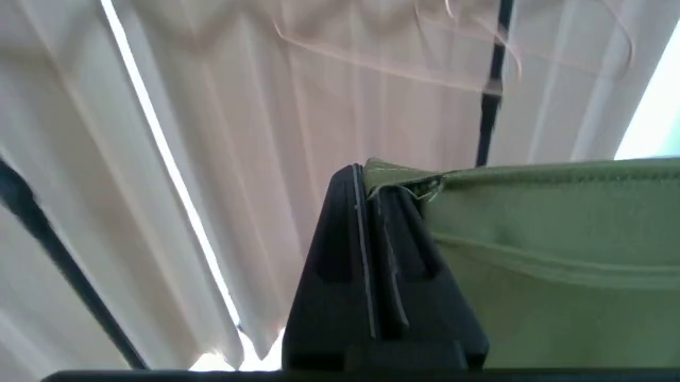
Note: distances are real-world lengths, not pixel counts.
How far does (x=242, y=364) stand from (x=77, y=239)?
616mm

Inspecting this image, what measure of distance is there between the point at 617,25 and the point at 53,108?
1.268 m

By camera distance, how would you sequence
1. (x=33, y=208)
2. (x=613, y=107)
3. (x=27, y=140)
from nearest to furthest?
(x=33, y=208) < (x=27, y=140) < (x=613, y=107)

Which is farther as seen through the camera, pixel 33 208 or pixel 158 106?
pixel 158 106

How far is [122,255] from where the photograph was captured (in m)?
0.755

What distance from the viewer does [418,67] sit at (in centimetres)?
74.7

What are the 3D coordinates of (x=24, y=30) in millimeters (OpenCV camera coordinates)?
(-452, -231, 513)

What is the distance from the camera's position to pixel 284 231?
0.837 m

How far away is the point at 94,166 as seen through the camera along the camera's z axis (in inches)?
25.68

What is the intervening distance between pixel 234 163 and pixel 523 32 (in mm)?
719

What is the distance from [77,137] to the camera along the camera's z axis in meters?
0.615

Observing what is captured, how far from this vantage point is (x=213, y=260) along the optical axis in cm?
80.6

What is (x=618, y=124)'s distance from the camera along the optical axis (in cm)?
112.7

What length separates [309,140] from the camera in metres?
0.764

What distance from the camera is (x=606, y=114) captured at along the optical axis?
1071mm

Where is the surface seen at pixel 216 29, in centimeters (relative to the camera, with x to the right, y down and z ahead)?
(-19.4, -26.3, 57.4)

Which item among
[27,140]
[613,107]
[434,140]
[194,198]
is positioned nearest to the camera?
[27,140]

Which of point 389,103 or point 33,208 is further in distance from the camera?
point 389,103

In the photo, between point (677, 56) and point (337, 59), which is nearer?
point (337, 59)

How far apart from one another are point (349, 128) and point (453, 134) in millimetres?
294

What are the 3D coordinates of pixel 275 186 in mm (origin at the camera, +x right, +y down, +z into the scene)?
(-127, -5, 757)

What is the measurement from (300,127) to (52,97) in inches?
16.70

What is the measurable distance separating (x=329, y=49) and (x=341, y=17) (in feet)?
0.191
